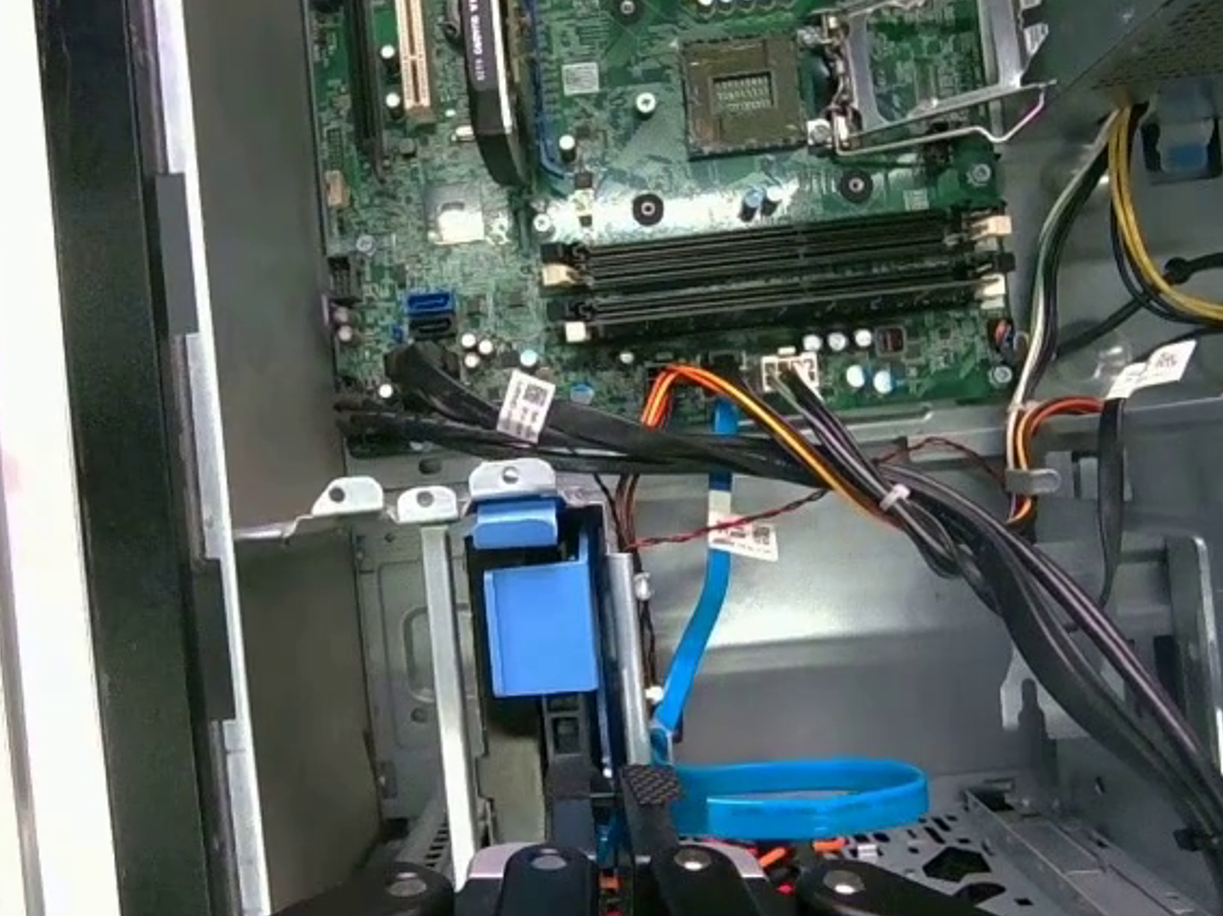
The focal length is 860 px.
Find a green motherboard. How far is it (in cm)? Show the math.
Pixel: (621, 219)
Edge pixels: (320, 181), (997, 181)
Span in the image = 997 - 320 = 677 px
Physical span ≈ 24.3 cm
Distance from the camera = focal length * physical span / span in the image = 860 * 24.3 / 677 = 30.9 cm
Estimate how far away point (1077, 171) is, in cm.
30.6
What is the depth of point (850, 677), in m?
0.32
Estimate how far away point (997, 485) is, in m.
0.31
